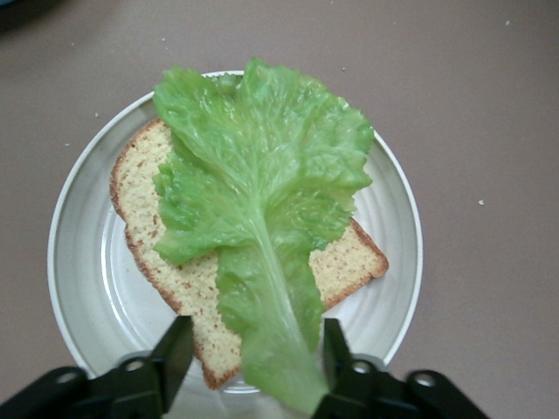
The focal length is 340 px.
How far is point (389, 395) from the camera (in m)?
0.10
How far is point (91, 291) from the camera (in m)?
0.18
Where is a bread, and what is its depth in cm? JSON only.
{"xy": [144, 209], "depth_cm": 18.3}
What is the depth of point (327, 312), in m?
0.19
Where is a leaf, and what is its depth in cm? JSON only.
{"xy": [263, 193], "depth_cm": 16.6}
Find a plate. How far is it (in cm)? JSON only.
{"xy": [78, 261], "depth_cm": 18.6}
